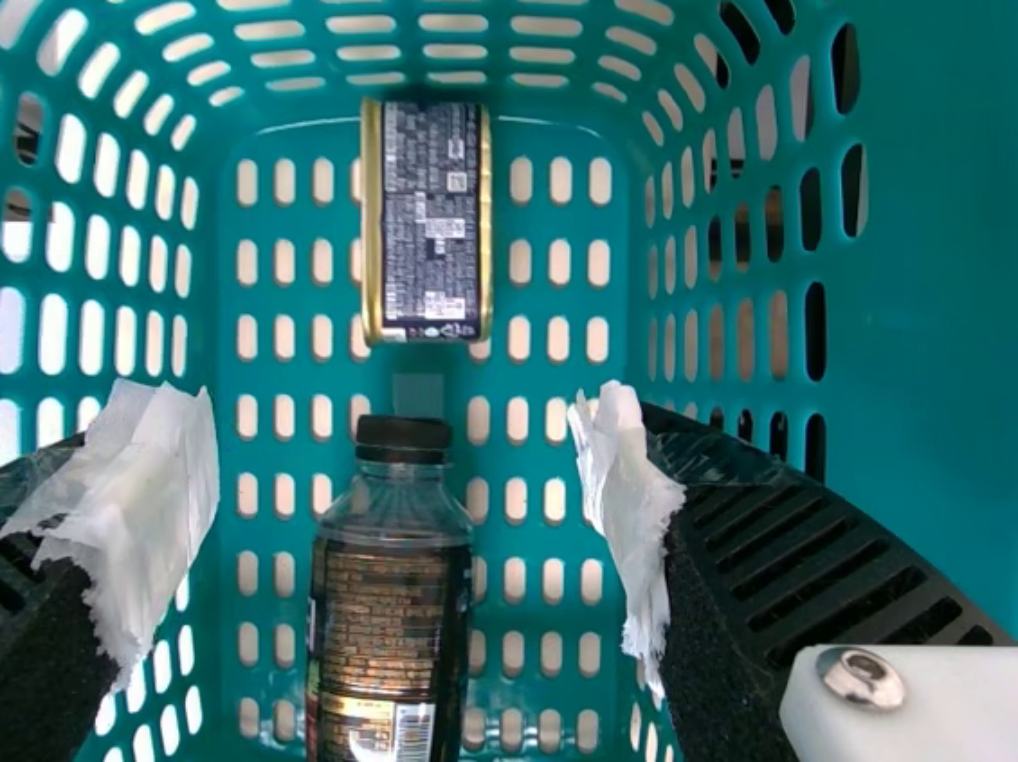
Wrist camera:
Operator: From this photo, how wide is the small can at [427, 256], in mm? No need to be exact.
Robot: 49 mm, roughly.
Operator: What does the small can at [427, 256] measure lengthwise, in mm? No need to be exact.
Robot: Somewhere around 91 mm.
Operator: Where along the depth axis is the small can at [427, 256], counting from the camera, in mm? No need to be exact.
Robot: It's roughly 271 mm from the lens.
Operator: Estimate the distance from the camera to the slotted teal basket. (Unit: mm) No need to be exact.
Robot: Roughly 210 mm.
